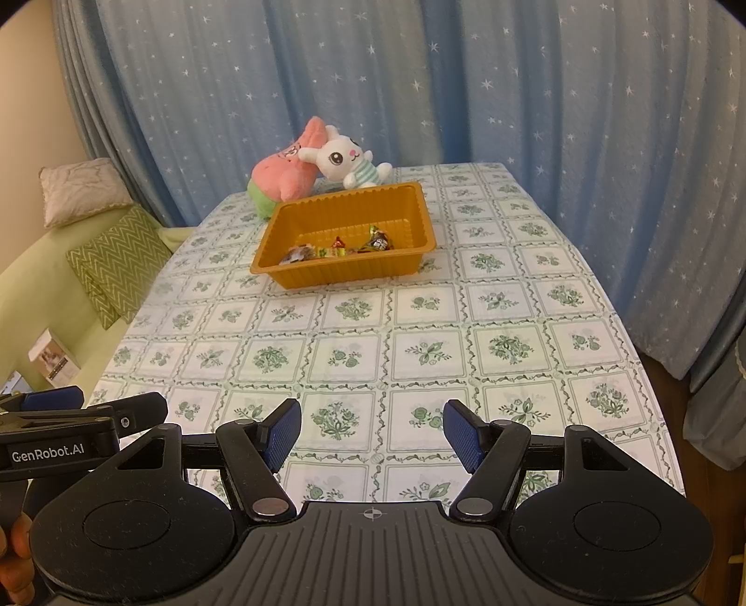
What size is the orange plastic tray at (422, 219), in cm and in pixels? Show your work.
Real size ~ 27.3 cm
Edges: (257, 249), (432, 225)
Size in pixels = sqrt((432 - 257)**2 + (249 - 225)**2) = 177 px
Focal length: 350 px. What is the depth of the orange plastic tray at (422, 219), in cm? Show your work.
Distance = focal length * real size / size in pixels = 350 * 27.3 / 177 = 54.0 cm
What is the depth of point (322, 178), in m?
0.885
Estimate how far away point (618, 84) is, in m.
0.544
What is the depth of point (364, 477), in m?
0.312
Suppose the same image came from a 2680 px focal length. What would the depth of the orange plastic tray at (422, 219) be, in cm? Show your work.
Distance = focal length * real size / size in pixels = 2680 * 27.3 / 177 = 413.4 cm
